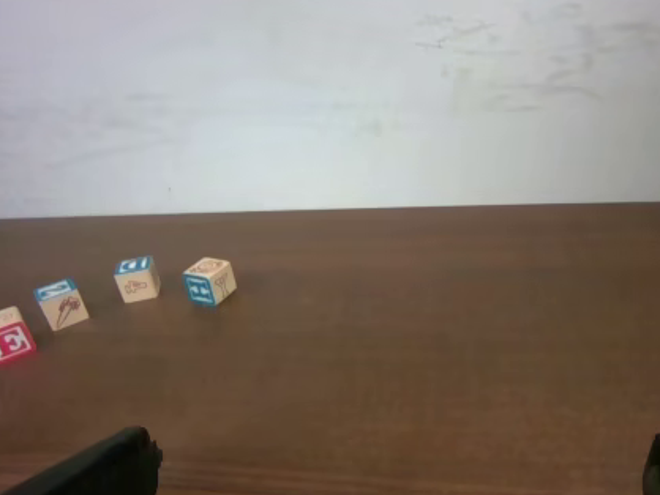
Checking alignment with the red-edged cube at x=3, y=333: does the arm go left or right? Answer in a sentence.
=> Relative to the end effector, the red-edged cube at x=3, y=333 falls on the left.
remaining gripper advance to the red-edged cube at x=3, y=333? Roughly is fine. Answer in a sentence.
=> The red-edged cube at x=3, y=333 lies ahead of the gripper tips, along the gripper axis, by 27 centimetres.
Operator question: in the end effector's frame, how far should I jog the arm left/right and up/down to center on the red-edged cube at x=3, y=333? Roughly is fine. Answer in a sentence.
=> The in-plane displacement from the gripper axis to the red-edged cube at x=3, y=333 amounts to 31 centimetres left and 14 centimetres down.
